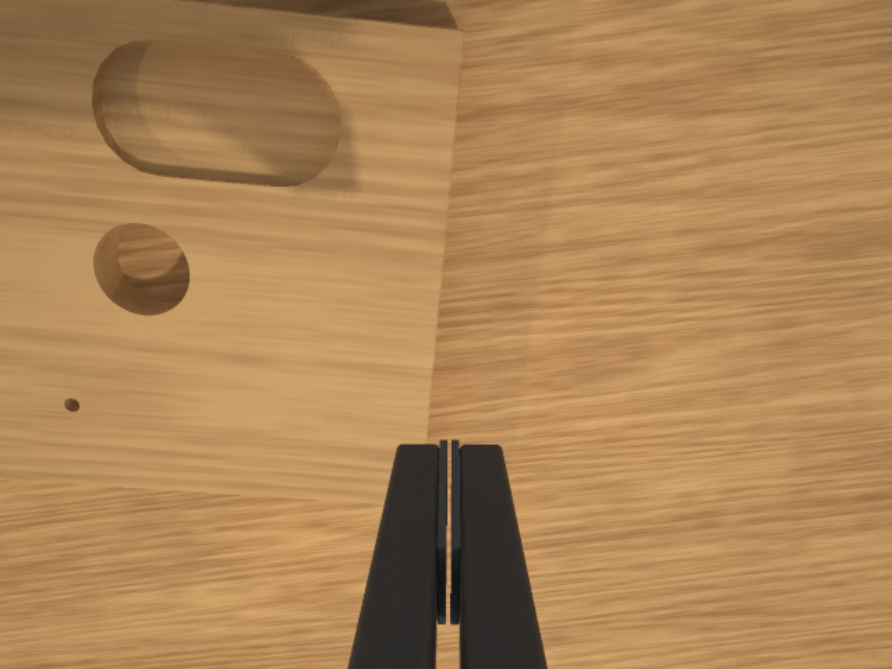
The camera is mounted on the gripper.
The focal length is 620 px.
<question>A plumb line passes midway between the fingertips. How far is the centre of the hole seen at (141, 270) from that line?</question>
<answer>8.7 cm</answer>
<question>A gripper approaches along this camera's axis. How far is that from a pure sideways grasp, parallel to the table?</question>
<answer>71°</answer>
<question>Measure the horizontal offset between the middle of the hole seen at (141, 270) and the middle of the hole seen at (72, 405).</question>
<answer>5.0 cm</answer>
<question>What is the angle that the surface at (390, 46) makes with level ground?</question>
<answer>0°</answer>
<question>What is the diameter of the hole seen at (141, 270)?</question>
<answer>2.7 cm</answer>
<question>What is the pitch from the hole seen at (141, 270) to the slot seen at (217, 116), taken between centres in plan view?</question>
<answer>4.9 cm</answer>
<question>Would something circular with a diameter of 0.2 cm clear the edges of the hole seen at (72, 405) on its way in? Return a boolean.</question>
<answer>true</answer>
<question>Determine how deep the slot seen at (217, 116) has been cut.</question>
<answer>0.5 cm</answer>
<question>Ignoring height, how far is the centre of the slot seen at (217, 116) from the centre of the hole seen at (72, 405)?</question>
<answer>9.9 cm</answer>
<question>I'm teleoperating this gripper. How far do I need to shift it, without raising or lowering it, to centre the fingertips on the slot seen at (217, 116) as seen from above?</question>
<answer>8.3 cm</answer>
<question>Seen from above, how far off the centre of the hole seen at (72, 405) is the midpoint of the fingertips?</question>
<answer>11.6 cm</answer>
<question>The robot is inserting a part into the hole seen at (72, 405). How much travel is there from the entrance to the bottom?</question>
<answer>0.4 cm</answer>
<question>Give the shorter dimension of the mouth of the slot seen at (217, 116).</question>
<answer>3.4 cm</answer>
